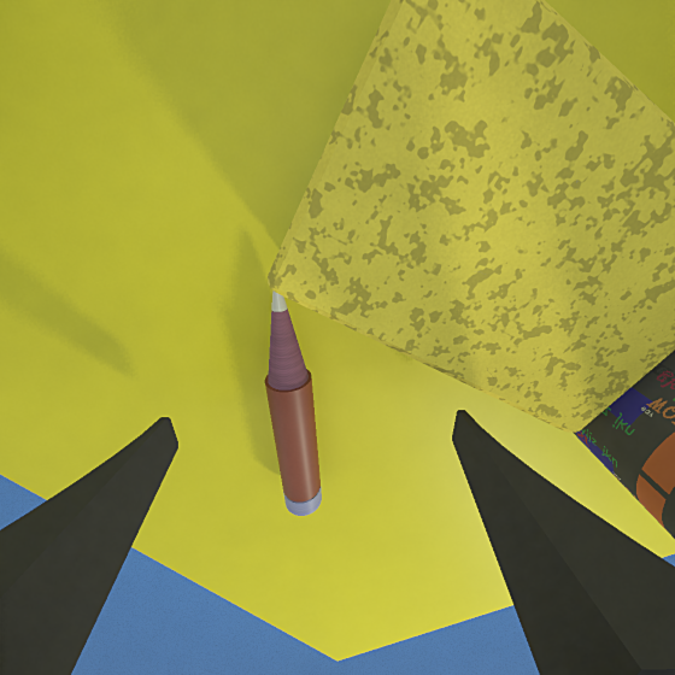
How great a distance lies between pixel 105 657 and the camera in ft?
5.500

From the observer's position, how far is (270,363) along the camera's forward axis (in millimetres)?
112

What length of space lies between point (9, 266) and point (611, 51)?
19.4cm

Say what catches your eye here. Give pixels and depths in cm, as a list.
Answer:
- marker (292, 415): 11.6 cm
- sponge (496, 209): 6.9 cm

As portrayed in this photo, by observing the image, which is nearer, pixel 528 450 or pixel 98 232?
pixel 98 232

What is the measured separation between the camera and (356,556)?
0.193 metres

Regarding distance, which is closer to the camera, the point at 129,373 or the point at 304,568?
the point at 129,373

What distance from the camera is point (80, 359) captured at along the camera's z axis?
123 millimetres

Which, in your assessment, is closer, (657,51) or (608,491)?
(657,51)

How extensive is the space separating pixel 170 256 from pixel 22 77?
55 mm

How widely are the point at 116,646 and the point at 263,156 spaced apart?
2.529 metres

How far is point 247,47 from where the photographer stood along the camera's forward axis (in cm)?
8.1

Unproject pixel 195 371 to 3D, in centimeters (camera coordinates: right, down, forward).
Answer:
(-5.8, 1.4, 12.7)

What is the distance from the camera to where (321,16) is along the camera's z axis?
7.9cm

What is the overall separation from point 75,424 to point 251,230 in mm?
120

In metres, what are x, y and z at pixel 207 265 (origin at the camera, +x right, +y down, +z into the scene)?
(-0.045, -0.025, 0.107)

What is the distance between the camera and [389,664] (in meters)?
1.837

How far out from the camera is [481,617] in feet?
5.221
